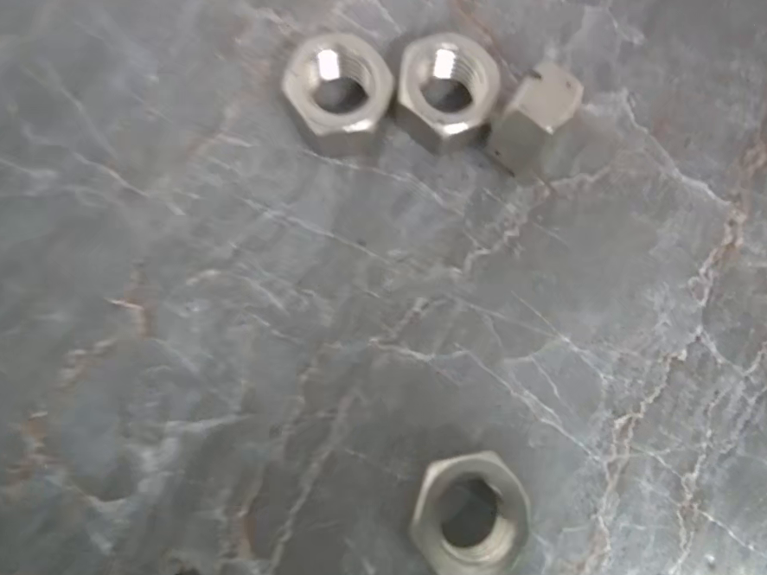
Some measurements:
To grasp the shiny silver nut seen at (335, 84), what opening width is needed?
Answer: The shiny silver nut seen at (335, 84) has a width of 24mm.
